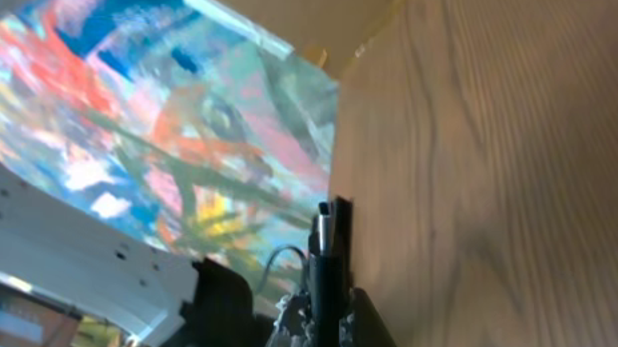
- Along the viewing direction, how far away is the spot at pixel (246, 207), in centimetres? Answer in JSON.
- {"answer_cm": 117.7}
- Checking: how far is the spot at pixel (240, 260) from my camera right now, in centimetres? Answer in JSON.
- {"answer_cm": 137.1}
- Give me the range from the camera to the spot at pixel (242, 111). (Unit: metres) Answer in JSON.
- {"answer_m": 0.946}
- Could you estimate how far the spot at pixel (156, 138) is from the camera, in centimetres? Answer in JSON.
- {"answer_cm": 103.7}
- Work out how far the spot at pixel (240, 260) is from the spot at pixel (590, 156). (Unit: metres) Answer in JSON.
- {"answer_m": 1.196}
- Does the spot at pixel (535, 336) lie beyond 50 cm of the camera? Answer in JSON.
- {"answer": false}
